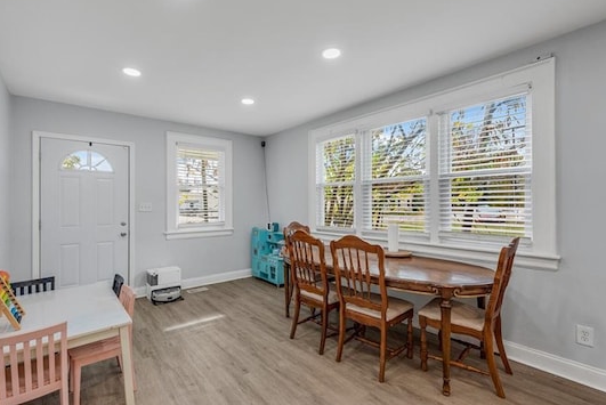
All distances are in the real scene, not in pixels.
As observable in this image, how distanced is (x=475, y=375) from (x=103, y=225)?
166 inches

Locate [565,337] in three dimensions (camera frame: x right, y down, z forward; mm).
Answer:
(1921, 995, 2376)

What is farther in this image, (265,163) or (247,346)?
(265,163)

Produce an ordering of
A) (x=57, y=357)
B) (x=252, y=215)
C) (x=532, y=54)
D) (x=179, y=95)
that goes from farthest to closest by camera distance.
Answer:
(x=252, y=215)
(x=179, y=95)
(x=532, y=54)
(x=57, y=357)

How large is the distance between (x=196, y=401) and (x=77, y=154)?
128 inches

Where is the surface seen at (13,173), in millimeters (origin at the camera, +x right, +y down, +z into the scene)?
(-3242, -319, 3064)

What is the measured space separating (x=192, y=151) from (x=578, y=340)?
469 cm

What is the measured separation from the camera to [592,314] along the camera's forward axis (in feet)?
7.46

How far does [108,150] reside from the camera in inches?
146

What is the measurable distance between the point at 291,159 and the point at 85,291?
332cm

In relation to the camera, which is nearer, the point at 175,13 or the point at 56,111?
the point at 175,13

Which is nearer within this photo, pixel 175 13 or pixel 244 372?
pixel 175 13

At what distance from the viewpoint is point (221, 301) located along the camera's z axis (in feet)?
12.7

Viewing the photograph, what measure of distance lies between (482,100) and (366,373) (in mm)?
2519

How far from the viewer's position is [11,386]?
140 cm

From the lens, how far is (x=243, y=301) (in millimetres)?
3899

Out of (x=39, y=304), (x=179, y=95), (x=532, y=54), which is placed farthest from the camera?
(x=179, y=95)

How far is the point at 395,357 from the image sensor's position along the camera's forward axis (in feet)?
8.58

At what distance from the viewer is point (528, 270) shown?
8.30ft

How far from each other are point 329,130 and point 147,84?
7.60ft

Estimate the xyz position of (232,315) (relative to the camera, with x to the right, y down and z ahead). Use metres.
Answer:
(-0.84, 1.32, 3.43)

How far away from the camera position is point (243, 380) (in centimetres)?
221

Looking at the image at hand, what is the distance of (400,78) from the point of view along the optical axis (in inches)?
120
